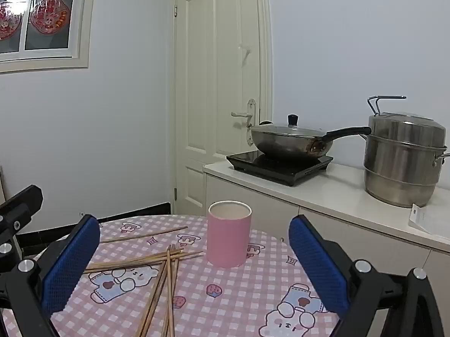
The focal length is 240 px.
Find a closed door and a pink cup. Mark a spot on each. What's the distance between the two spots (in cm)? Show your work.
Closed door: at (221, 73), depth: about 142.0 cm
Pink cup: at (229, 233), depth: about 38.7 cm
Difference across the image: about 63.4 cm
Depth difference = 142.0 - 38.7 = 103.3 cm
Distance = sqrt(difference across the image^2 + depth difference^2) = sqrt(63.4^2 + 103.3^2) = 121.2 cm
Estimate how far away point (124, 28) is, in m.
1.61
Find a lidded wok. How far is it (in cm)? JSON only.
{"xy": [290, 140], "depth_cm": 69.6}
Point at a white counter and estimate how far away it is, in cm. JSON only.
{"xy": [339, 191], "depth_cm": 58.3}
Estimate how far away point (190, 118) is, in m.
1.74
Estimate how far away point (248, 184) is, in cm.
69.8
